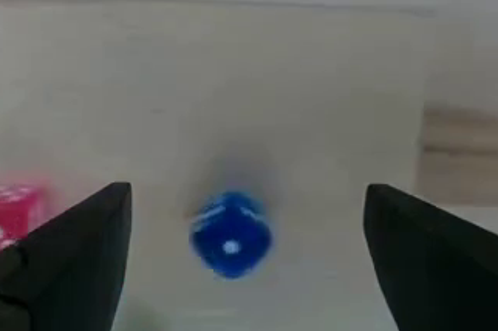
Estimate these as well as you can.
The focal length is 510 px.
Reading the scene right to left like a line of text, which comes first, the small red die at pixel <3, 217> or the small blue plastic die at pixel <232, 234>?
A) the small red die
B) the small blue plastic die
B
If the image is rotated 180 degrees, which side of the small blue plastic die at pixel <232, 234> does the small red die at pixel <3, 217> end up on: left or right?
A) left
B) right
B
